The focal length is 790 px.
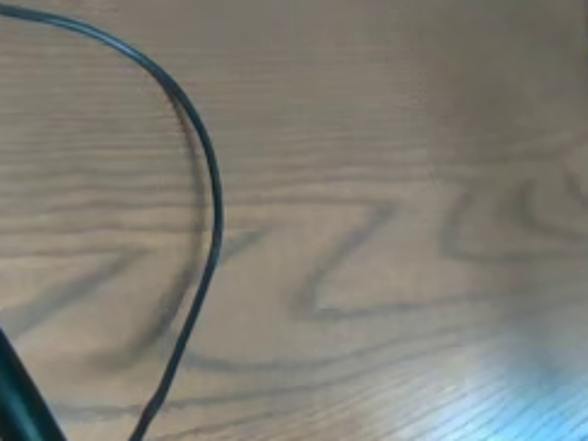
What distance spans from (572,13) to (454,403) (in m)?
0.377

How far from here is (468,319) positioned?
0.541 meters

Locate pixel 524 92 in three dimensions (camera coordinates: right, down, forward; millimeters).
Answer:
(167, -96, 642)

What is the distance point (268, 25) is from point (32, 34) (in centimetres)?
15.5

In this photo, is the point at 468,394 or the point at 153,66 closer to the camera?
the point at 153,66

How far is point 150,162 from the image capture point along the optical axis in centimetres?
38.4

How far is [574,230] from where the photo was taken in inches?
25.76

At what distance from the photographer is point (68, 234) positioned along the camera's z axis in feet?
1.129

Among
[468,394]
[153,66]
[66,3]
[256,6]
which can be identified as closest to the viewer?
[66,3]

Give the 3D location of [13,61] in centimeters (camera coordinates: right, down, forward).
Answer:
(-12.7, -7.3, 34.0)

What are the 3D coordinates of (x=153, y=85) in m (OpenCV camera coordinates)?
(-0.072, -0.069, 0.394)

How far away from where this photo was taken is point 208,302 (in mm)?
393

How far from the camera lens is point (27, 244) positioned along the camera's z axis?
328 mm

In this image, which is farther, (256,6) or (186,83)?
(256,6)

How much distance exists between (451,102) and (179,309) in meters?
0.281

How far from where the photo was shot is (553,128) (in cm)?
66.3

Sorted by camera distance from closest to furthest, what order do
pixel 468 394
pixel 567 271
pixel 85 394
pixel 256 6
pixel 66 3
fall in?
pixel 85 394 < pixel 66 3 < pixel 256 6 < pixel 468 394 < pixel 567 271

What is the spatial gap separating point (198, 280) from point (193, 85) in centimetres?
10.4

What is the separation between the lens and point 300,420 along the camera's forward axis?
0.421 meters

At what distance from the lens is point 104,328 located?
34.8cm

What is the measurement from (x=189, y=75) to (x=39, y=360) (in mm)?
172

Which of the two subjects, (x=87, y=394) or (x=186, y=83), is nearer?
(x=87, y=394)

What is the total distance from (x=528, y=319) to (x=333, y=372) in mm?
200
